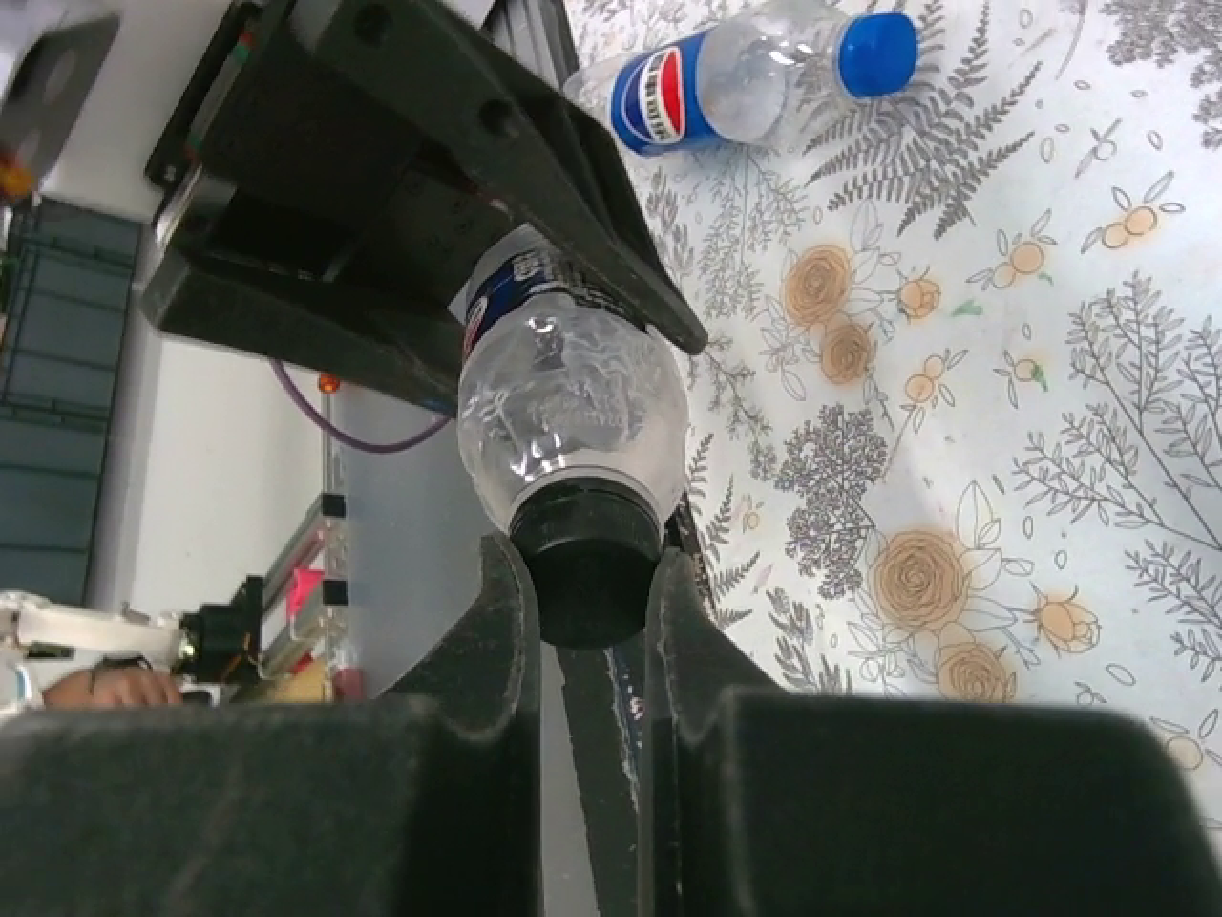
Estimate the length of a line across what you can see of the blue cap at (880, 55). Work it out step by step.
True size ≈ 3.2 cm
Edge pixels: (837, 55), (917, 55)
Apparent size = 917 - 837 = 80 px
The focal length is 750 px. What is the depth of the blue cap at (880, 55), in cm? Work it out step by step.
Distance = focal length · true size / apparent size = 750 · 3.2 / 80 = 30.0 cm
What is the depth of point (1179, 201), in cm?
24.0
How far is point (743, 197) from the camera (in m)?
0.41
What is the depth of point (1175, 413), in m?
0.23
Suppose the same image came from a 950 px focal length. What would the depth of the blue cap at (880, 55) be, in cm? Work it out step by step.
Distance = focal length · true size / apparent size = 950 · 3.2 / 80 = 38.0 cm
